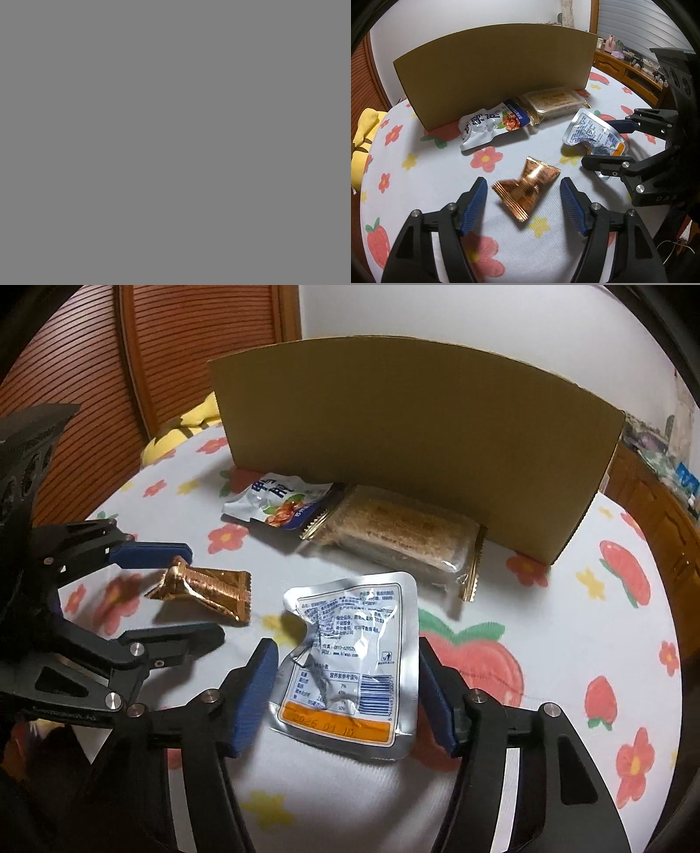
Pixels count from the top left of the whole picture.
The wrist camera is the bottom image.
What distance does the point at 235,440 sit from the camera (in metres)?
0.223

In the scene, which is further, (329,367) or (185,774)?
(329,367)

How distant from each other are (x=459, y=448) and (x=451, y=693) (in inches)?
5.02

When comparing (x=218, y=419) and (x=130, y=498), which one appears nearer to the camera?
(x=130, y=498)

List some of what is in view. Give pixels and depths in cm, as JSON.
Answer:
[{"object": "silver pouch", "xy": [350, 660], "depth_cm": 10.2}]

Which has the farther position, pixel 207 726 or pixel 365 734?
pixel 365 734

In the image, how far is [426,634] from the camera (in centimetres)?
12.9

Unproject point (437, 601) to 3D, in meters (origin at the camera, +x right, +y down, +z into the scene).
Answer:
(0.052, 0.014, 0.141)

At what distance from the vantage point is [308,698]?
0.329 ft

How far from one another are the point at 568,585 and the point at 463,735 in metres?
0.152

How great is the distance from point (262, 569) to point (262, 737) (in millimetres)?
99

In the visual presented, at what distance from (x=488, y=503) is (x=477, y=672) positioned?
101 millimetres

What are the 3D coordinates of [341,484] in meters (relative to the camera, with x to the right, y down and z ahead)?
(-0.001, -0.069, 0.197)

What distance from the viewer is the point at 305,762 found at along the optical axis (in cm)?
9.3

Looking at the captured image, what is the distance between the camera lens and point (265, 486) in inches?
7.43

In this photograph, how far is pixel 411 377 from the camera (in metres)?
0.112

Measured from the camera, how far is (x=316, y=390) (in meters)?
0.145

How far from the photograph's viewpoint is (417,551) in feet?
0.463
